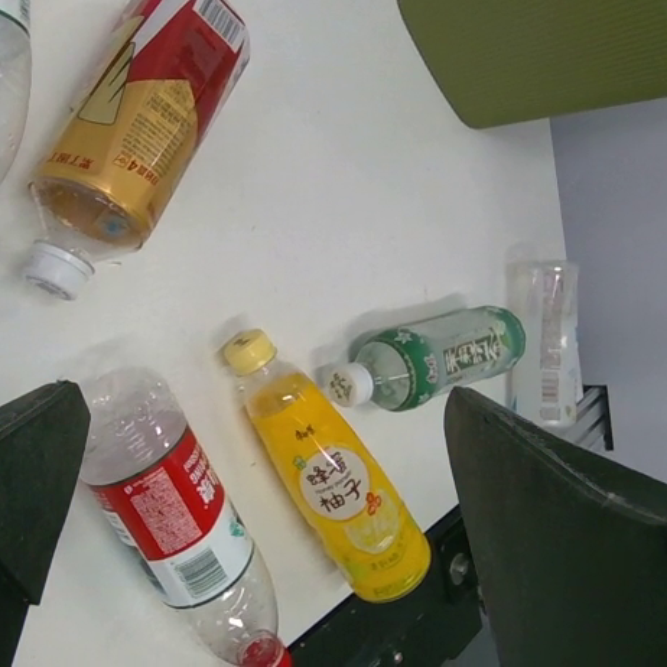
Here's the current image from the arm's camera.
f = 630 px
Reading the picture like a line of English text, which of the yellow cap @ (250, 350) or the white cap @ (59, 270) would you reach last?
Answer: the yellow cap
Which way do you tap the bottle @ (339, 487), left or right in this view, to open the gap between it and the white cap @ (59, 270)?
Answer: right
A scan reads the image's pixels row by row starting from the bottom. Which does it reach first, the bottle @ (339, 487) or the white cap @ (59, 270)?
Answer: the bottle
